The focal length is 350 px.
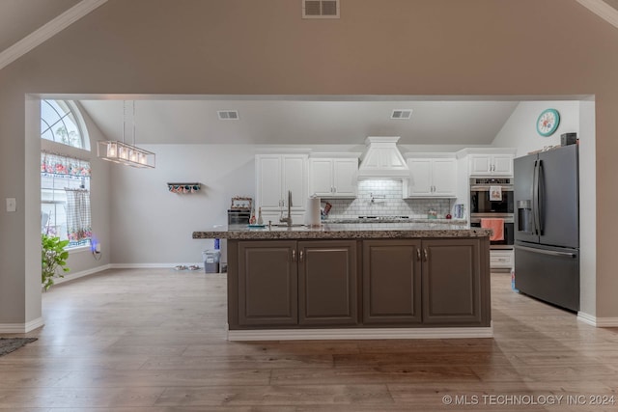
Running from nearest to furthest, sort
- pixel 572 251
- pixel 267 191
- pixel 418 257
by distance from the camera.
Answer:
pixel 418 257
pixel 572 251
pixel 267 191

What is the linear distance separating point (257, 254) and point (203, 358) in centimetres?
91

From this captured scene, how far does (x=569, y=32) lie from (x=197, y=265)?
6673 millimetres

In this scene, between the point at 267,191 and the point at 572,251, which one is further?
the point at 267,191

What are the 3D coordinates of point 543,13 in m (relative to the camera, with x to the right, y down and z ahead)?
(2.32, -1.91, 3.44)

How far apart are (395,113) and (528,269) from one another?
136 inches

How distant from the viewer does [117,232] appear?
705 centimetres

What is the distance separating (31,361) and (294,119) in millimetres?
5155

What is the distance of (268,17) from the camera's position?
3.42 m

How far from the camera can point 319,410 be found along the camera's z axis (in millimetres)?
1984

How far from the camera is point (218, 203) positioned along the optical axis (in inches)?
280

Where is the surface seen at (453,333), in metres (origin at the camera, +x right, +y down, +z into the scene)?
(1.27, 1.12, 3.05)

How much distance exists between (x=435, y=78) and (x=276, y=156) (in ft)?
12.2

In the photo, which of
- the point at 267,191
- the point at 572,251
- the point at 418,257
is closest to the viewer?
the point at 418,257

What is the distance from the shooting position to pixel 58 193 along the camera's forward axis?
571 cm

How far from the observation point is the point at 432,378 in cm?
234

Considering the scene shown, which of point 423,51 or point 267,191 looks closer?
point 423,51

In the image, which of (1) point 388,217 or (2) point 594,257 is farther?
(1) point 388,217

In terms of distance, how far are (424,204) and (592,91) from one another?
3.98 metres

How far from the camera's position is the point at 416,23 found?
344cm

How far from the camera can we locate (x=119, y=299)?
14.9 feet

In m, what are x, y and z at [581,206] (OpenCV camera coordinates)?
(2.82, 0.00, 3.60)

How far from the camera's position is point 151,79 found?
11.1 ft
